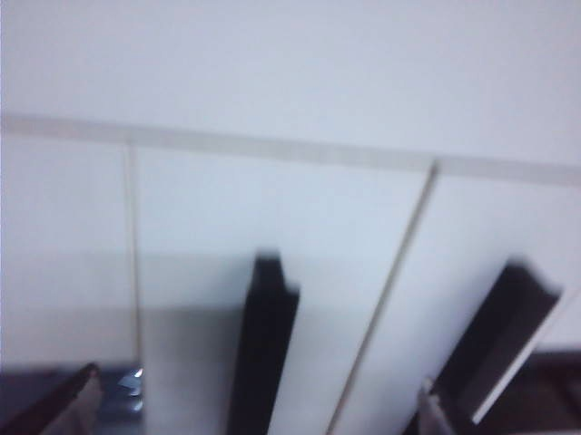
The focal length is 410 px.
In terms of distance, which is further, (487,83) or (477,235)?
(477,235)

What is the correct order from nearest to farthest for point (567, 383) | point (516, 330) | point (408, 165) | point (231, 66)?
point (231, 66) < point (408, 165) < point (516, 330) < point (567, 383)

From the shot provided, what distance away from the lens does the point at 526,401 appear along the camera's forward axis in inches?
7.05

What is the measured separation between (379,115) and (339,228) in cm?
3.1

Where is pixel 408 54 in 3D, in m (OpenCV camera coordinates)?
(0.021, -0.031, 0.079)

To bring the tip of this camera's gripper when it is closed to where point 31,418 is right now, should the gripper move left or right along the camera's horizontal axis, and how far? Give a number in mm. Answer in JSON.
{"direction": "left", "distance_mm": 41}

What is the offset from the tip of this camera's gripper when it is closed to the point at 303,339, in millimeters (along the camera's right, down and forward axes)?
(11, -1, 32)

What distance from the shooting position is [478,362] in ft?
0.43

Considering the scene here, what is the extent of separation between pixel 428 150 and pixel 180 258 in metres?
0.06

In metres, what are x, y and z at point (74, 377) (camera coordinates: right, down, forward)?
(-0.048, 0.034, 0.088)

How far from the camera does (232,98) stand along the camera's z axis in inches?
3.08

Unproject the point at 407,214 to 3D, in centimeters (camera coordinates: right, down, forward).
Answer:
(2.8, -0.1, 10.5)

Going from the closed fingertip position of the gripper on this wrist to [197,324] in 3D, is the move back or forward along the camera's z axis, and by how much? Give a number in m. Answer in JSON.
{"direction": "forward", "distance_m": 0.021}

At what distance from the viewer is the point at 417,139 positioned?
0.09 metres

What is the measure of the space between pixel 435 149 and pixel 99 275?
85 millimetres

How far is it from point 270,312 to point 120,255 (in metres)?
0.04

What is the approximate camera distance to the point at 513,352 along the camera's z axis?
4.95 inches

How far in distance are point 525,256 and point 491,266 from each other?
0.033 feet

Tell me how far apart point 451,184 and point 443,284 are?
0.115 feet

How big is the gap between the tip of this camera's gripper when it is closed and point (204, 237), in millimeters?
36

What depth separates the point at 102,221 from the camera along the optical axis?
3.65 inches

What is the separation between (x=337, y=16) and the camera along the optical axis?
73mm

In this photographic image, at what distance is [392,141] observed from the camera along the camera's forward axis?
0.296ft

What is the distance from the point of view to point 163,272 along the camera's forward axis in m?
0.10

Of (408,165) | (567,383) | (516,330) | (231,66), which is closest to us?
(231,66)

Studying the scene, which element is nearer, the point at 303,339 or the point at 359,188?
the point at 359,188

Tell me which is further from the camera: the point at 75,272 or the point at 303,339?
the point at 303,339
